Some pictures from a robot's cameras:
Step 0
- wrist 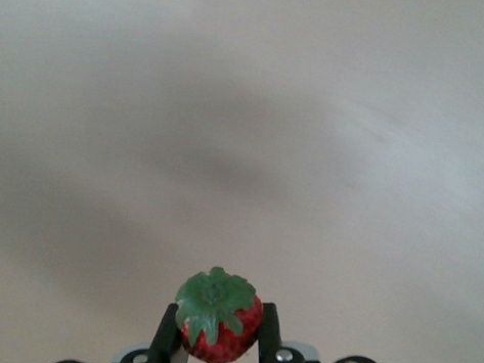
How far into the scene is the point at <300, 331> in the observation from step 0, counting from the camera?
15.2 inches
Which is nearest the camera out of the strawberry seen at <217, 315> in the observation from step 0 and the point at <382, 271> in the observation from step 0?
the strawberry seen at <217, 315> in the observation from step 0
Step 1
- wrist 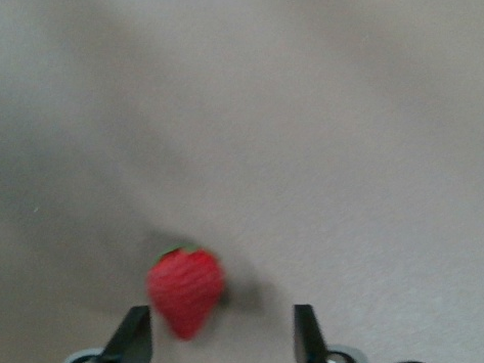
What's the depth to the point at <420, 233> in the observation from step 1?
7.4 inches
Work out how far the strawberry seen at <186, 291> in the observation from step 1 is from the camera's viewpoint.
6.6 inches
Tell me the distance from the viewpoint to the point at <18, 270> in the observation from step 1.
7.2 inches
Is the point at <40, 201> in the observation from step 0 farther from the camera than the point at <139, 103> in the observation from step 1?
yes
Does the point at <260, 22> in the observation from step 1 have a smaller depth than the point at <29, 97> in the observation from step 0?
yes
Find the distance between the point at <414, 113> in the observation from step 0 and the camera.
13.3 inches
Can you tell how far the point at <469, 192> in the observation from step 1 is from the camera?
7.5 inches
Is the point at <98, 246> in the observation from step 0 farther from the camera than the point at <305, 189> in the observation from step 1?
yes
